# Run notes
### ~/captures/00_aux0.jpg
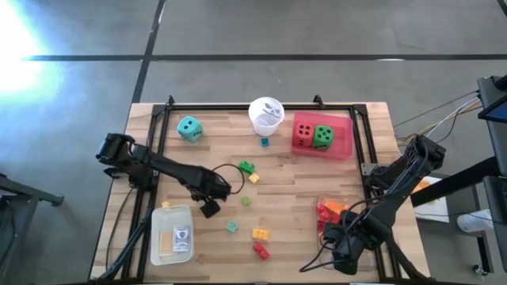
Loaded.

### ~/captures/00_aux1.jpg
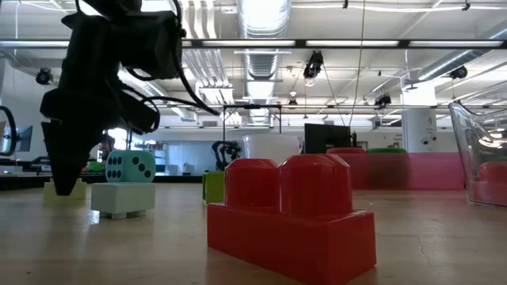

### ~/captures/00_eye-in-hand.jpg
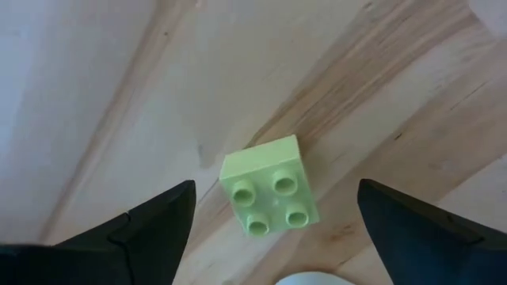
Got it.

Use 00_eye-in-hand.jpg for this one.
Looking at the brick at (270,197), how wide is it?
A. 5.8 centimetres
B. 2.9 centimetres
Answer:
B
